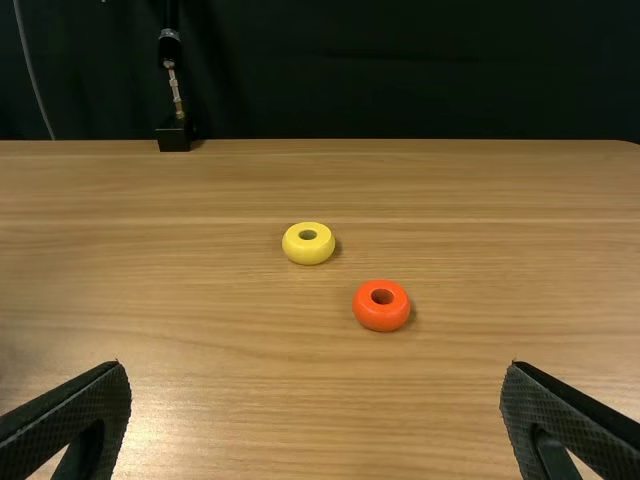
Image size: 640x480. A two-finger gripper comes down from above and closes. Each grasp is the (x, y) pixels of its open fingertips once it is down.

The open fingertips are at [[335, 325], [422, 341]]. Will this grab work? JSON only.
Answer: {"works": false, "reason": "slips"}

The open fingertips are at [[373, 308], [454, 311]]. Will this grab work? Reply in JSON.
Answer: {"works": false, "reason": "finger_hits_object"}

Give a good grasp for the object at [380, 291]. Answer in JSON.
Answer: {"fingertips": [[339, 306], [422, 319]]}

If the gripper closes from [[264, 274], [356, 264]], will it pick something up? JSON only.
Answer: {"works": false, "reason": "slips"}

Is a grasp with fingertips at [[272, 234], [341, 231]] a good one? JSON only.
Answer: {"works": false, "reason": "slips"}

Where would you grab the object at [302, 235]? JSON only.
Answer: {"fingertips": [[271, 251], [344, 249]]}

